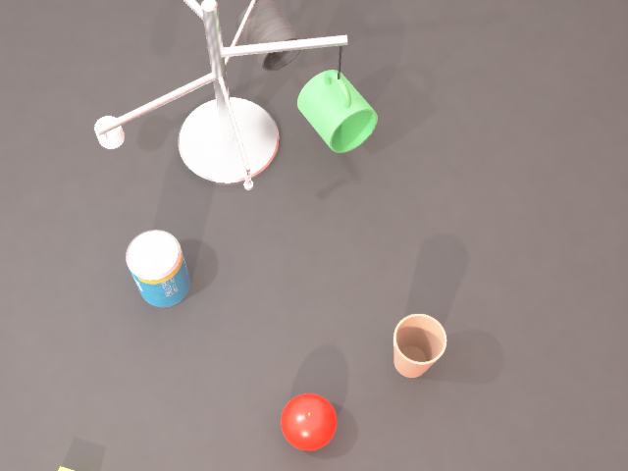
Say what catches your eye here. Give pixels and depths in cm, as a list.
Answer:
- cap (112,134): 111.3 cm
- cup (417,344): 114.8 cm

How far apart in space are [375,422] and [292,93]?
552 mm

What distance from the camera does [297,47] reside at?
1072 mm

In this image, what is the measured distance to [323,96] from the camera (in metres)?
1.175

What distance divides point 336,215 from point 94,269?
1.205ft

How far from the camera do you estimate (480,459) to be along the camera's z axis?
1092 millimetres

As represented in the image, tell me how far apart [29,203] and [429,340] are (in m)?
0.634

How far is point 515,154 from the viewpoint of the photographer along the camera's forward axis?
51.21 inches

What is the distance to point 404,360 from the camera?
3.474 feet

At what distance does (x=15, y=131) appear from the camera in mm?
1304

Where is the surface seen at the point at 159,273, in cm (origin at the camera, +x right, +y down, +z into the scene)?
(-20.4, 5.0, 108.3)

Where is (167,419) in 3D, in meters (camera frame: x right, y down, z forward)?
(-0.199, 0.249, 1.109)

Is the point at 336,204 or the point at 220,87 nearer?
the point at 220,87

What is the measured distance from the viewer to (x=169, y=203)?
4.109ft

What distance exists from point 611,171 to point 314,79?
49.5cm

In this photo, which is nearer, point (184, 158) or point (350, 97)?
point (350, 97)

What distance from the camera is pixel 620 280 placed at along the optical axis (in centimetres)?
120.9

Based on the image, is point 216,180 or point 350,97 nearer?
point 350,97
